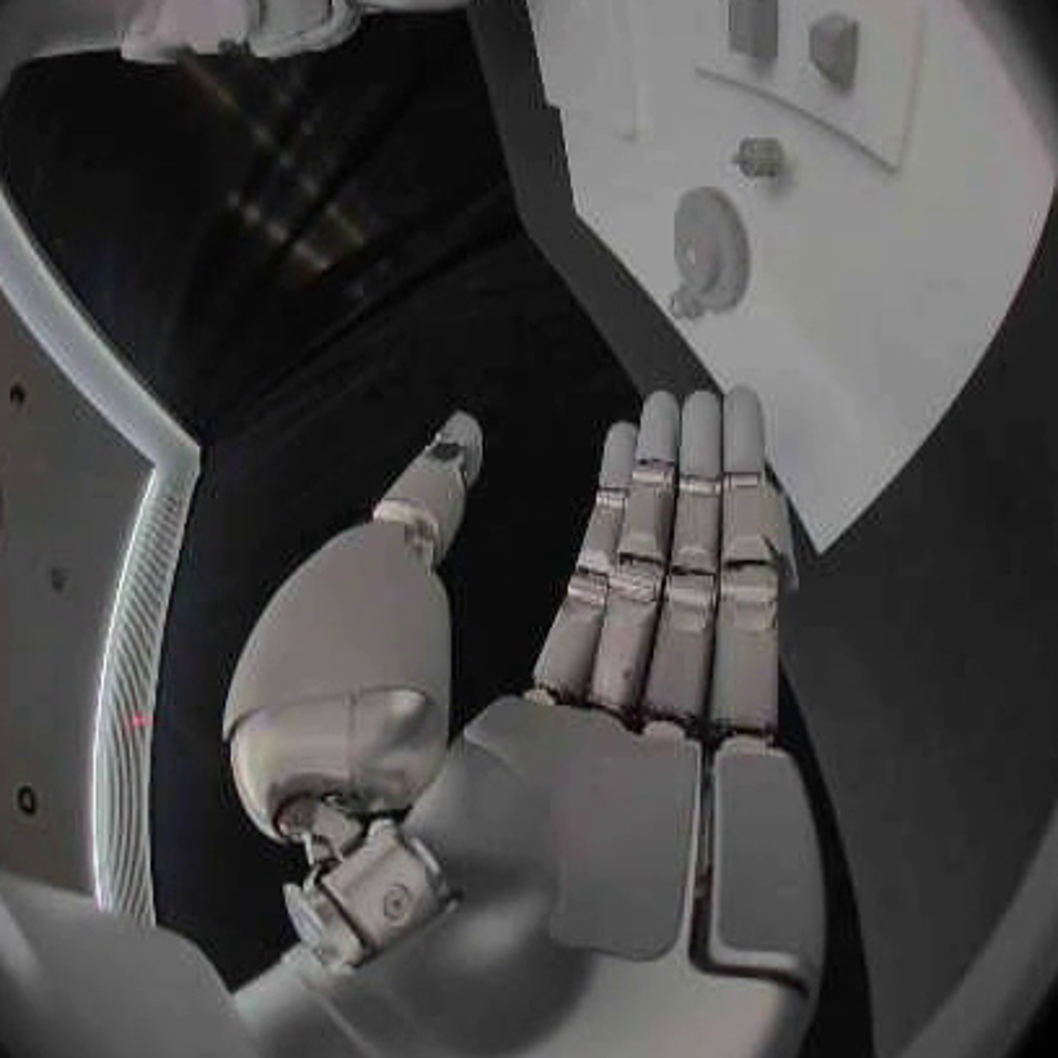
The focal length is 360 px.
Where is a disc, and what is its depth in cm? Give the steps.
Position in the image: (711, 250)
Edge pixels: (708, 311), (715, 187)
Span in the image = sqrt((715 - 708)**2 + (311 - 187)**2) = 124 px
Real span ~ 5.9 cm
Depth = focal length * real span / span in the image = 360 * 5.9 / 124 = 17.1 cm
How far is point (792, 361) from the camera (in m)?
0.149
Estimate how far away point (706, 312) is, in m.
0.208
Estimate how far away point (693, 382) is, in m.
0.269
